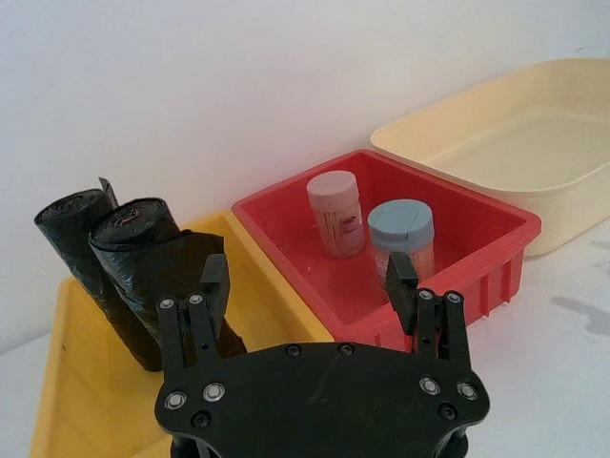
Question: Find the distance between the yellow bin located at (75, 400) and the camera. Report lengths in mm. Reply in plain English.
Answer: The image puts the yellow bin located at (75, 400) at a depth of 256 millimeters.

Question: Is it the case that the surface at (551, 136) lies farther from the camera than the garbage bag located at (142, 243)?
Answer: yes

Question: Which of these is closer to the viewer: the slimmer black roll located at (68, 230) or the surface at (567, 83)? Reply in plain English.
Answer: In the depth comparison of the slimmer black roll located at (68, 230) and the surface at (567, 83), the closer one is the slimmer black roll located at (68, 230).

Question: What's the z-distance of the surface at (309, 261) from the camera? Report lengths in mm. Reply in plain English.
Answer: The image puts the surface at (309, 261) at a depth of 401 millimeters.

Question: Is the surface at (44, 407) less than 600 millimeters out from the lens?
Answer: yes

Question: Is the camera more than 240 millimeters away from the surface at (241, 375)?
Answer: no

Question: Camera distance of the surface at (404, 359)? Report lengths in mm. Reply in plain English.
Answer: The surface at (404, 359) has a depth from the camera of 113 millimeters.

